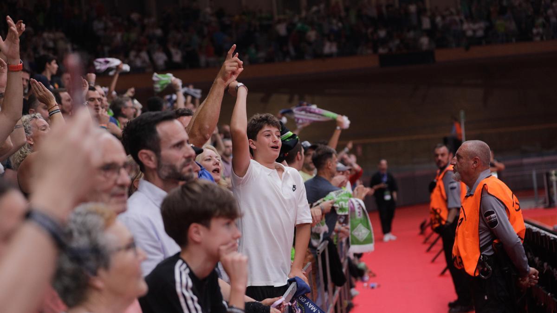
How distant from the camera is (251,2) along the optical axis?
23.2 meters

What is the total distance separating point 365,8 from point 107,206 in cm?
2083

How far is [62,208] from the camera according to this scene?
4.29 ft

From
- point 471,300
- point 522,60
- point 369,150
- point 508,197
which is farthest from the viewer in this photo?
point 522,60

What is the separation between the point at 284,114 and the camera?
324 inches

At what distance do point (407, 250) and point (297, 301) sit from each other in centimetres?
777

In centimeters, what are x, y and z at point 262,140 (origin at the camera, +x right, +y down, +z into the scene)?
(-11, -11, 412)

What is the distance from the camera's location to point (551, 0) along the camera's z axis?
2106 cm

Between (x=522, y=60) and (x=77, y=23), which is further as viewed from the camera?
(x=522, y=60)

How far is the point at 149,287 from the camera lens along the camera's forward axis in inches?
88.7

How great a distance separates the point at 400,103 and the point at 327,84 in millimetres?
2630

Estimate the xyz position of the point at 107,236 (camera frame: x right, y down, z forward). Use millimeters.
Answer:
(-467, 219, 1704)

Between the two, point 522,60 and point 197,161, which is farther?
point 522,60

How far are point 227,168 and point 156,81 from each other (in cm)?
141

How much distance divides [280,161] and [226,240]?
9.46 feet

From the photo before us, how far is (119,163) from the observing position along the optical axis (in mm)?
2131

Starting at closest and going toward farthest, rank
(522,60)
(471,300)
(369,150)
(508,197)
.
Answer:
1. (508,197)
2. (471,300)
3. (369,150)
4. (522,60)

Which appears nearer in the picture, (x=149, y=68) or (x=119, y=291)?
(x=119, y=291)

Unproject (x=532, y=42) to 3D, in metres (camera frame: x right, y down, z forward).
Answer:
(8.36, -3.75, 20.50)

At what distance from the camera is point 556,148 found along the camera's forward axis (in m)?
18.8

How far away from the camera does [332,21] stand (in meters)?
21.1

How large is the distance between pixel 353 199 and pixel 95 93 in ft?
9.04

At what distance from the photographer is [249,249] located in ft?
12.4
